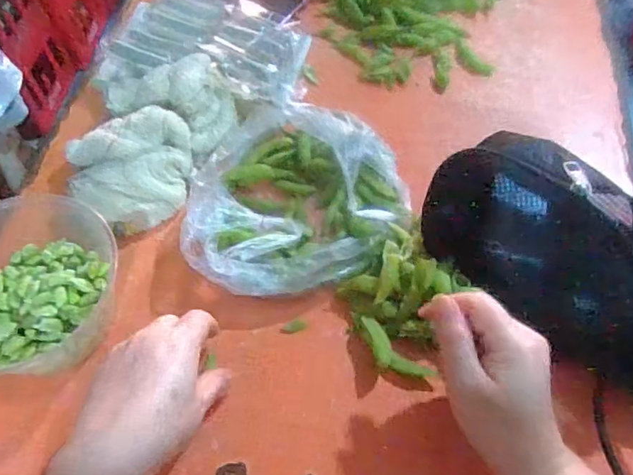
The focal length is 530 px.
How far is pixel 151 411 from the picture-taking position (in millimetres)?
296

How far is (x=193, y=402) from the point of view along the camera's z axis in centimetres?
33.1

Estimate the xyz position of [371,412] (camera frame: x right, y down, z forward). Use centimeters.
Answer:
(4.1, 13.1, 39.6)

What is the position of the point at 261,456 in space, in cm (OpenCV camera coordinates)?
(-4.0, 15.7, 37.9)

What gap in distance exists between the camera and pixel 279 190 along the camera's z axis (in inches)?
19.87

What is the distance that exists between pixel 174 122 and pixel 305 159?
125 millimetres

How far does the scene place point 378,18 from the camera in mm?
634

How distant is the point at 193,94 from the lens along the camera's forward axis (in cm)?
50.7

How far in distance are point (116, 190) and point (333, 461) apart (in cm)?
28.5

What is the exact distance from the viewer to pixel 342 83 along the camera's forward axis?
0.584 metres

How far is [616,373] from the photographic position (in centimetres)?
38.7

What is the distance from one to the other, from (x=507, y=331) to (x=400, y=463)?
0.431ft

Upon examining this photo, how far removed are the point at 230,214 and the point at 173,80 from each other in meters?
0.157

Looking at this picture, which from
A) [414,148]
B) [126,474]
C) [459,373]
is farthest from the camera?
[414,148]

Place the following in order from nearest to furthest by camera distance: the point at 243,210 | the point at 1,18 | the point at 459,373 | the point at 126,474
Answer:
the point at 126,474 < the point at 459,373 < the point at 243,210 < the point at 1,18

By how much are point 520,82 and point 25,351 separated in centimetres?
54.5

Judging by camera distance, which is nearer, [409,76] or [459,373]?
[459,373]

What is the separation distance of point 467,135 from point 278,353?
0.295 meters

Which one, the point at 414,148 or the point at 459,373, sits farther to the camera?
the point at 414,148

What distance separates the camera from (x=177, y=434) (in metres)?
0.312

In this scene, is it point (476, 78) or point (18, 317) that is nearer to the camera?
point (18, 317)

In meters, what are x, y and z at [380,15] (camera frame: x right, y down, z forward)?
(0.075, -0.262, 0.634)

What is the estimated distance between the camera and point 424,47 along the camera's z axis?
61.0cm
